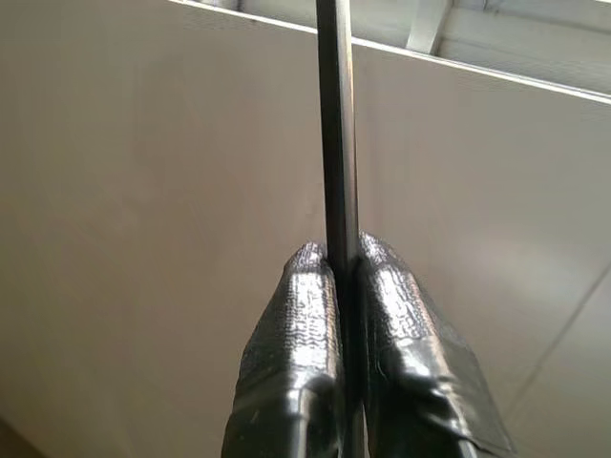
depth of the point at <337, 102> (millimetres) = 90
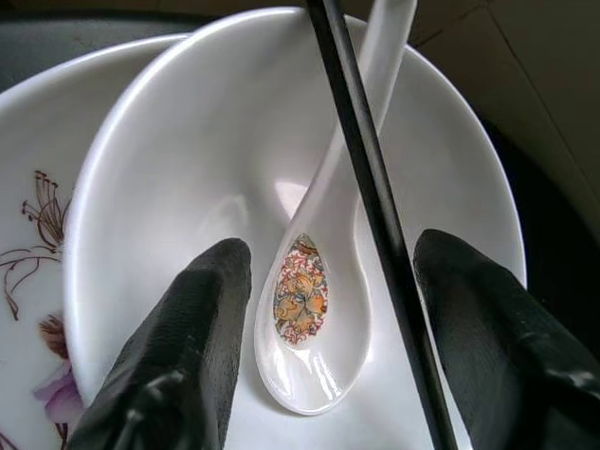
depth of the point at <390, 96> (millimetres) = 130
